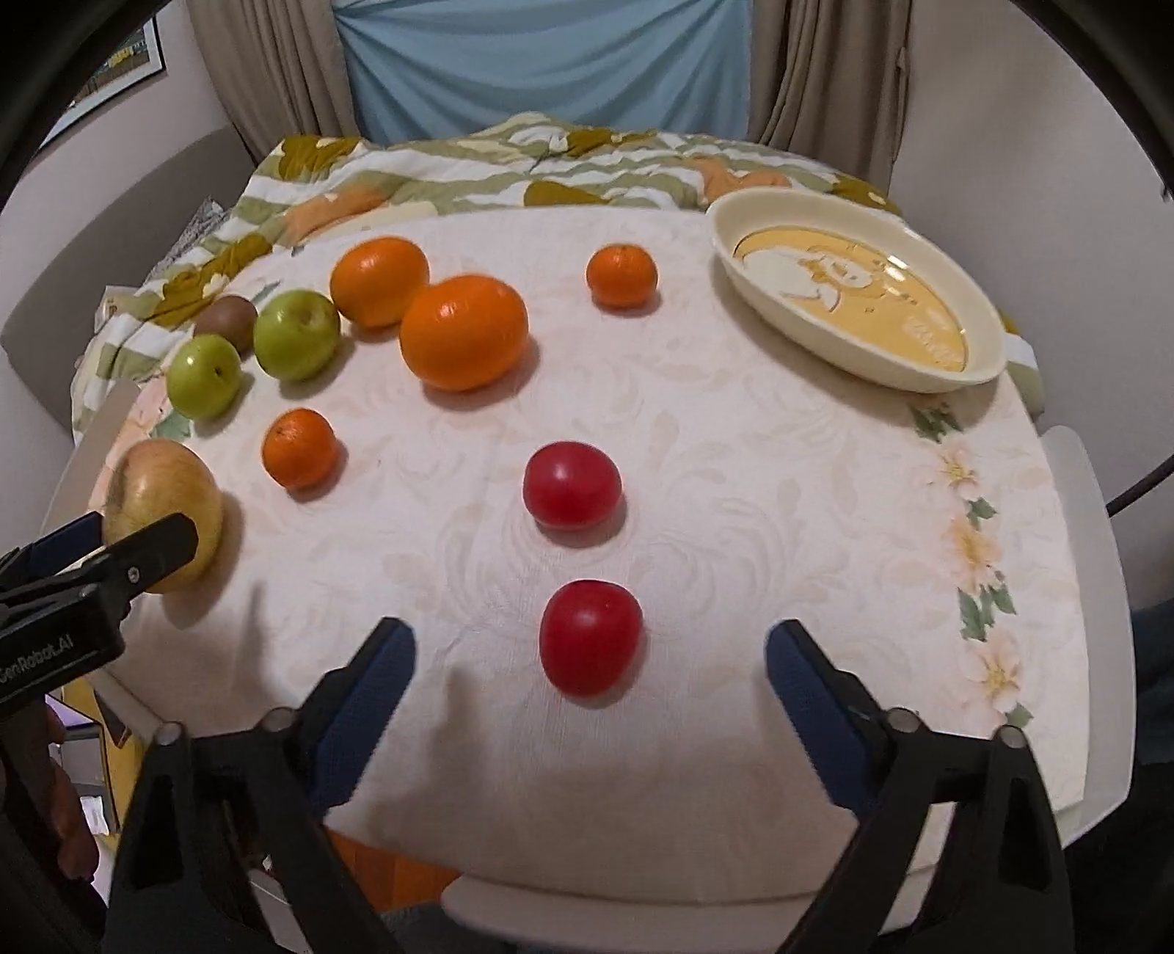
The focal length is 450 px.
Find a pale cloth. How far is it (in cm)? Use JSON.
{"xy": [784, 488], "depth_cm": 16.5}
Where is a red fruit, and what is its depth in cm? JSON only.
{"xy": [588, 634], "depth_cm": 11.8}
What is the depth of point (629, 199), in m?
0.539
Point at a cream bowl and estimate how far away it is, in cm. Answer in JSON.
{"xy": [739, 213], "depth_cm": 23.7}
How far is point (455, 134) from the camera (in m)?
1.109
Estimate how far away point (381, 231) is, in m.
0.308
